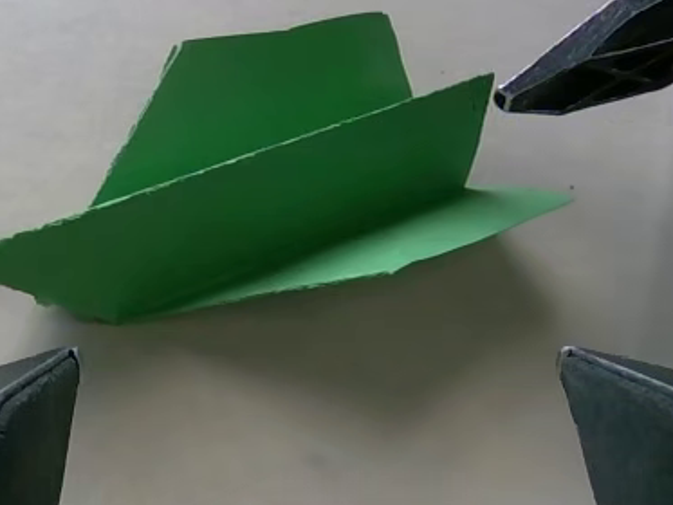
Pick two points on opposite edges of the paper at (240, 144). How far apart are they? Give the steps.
Real span ≈ 6.4 cm
Endpoints: (220, 38), (268, 292)
Span in the image = √((268 - 220)² + (292 - 38)²) = 258 px
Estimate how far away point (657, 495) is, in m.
0.08
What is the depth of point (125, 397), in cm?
14.9
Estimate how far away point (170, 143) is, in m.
0.17
